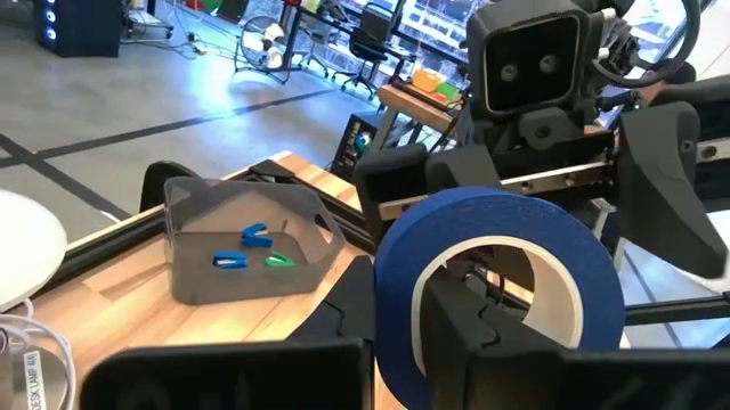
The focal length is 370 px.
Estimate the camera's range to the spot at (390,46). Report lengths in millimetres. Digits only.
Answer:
4103
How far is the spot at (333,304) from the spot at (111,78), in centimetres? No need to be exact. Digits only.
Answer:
330
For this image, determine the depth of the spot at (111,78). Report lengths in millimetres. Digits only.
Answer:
2640
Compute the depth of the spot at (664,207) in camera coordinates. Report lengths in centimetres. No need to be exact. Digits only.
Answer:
13
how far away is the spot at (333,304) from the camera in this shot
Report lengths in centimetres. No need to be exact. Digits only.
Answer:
7
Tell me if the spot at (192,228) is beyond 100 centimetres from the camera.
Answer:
No
